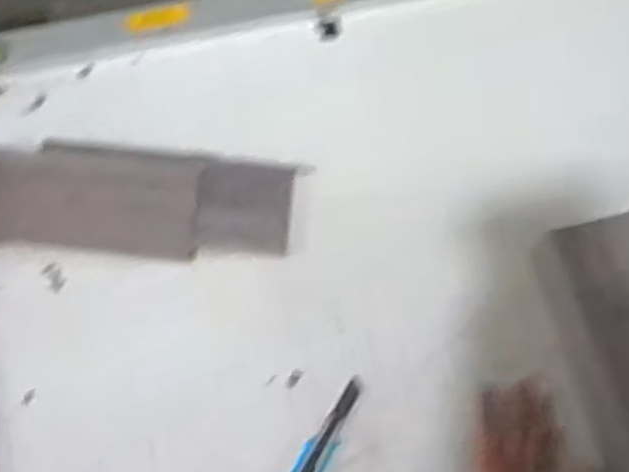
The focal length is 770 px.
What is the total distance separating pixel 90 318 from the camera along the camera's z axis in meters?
0.896

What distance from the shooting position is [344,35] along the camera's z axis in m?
1.021

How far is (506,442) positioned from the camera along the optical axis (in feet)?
2.680

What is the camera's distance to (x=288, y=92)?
1029mm

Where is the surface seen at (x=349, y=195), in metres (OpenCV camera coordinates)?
(0.043, -0.050, 0.951)

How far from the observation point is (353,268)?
0.929 m

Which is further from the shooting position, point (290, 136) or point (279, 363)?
point (290, 136)

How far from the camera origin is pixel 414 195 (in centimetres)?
96.5

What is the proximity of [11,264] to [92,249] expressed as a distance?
9.3 centimetres

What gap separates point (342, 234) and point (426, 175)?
135 millimetres

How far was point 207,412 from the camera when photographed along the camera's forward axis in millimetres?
855

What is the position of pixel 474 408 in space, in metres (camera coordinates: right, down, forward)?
(0.179, 0.193, 0.853)

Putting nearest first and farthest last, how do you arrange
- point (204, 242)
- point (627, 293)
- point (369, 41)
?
point (627, 293) → point (204, 242) → point (369, 41)

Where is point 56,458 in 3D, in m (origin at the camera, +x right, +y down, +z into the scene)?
(-0.281, 0.243, 0.841)

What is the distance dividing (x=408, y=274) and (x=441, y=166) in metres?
0.147

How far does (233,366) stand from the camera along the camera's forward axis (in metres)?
0.871

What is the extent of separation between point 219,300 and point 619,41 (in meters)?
0.618

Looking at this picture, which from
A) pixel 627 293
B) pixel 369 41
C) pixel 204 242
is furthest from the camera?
pixel 369 41

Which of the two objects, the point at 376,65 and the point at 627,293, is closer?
the point at 627,293

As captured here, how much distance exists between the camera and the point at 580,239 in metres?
0.848

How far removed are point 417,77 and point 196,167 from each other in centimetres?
32.8

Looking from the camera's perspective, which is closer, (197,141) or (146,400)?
(146,400)

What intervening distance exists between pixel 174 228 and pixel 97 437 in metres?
0.250
